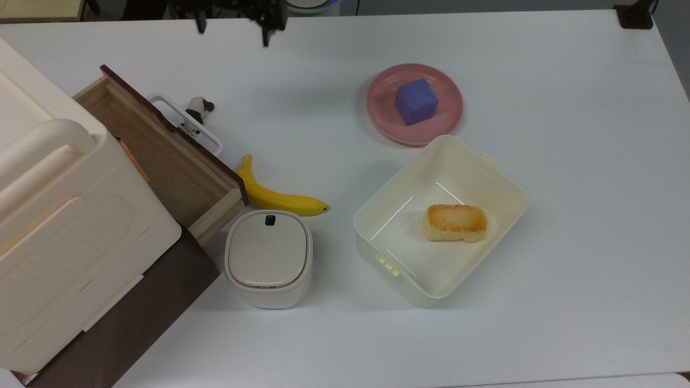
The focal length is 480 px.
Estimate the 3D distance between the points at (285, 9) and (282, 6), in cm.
1.7
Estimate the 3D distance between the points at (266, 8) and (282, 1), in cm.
3.9
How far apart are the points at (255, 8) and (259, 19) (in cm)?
1.9
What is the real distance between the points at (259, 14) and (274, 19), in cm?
2.1
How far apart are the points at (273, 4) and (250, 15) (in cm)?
3.8
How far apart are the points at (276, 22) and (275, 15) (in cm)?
1.2
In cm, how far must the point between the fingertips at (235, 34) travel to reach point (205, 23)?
4.3
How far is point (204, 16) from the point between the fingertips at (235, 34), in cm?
4.7
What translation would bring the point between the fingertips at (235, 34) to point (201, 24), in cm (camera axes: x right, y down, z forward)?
-4.2, -0.6, -2.4
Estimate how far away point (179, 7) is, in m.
0.636
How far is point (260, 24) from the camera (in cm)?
64.1
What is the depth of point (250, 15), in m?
0.621
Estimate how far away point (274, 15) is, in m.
0.620
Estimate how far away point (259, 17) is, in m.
0.628
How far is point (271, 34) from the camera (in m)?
0.666
